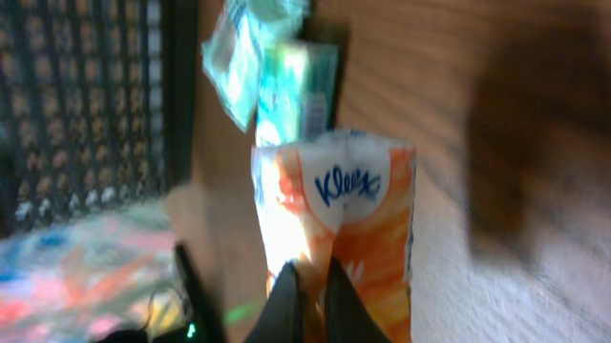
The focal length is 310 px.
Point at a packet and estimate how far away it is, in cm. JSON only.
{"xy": [334, 182], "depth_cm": 8.2}
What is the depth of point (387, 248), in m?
0.092
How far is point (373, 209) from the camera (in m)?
0.090
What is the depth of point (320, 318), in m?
0.082
